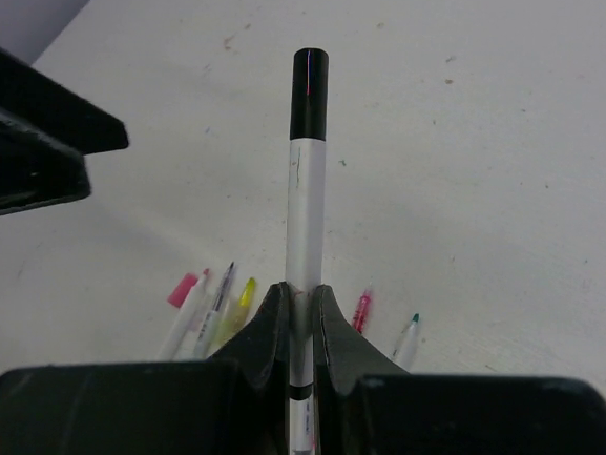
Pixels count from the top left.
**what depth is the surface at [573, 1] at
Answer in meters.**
0.380 meters.

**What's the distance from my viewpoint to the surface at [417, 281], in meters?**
0.317 meters.

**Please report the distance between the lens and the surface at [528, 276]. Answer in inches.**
11.7 inches.

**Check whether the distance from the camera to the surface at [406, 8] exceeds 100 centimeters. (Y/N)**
N.

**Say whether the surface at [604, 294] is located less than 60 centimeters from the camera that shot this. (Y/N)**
Y.

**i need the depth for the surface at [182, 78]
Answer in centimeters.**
49.0 centimeters.

